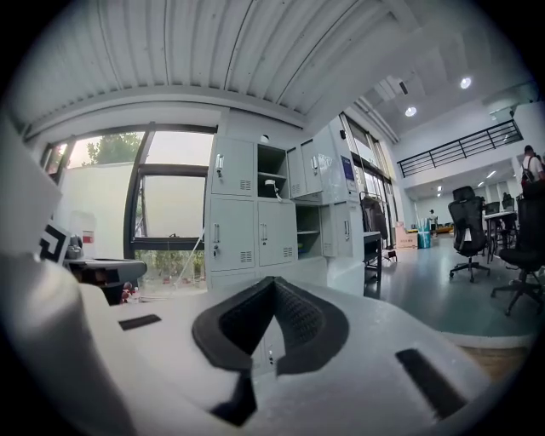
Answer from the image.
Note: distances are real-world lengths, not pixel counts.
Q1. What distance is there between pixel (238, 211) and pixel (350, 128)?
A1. 4.39 m.

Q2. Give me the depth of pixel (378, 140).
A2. 4.24 m.

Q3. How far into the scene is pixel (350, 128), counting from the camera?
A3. 3.15 m.

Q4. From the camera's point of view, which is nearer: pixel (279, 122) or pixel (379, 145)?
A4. Pixel (279, 122).

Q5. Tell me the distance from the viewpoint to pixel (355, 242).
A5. 1.15 m.

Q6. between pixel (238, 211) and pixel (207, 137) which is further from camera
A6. Pixel (207, 137).

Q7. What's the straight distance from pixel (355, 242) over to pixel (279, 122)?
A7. 1.82 m.

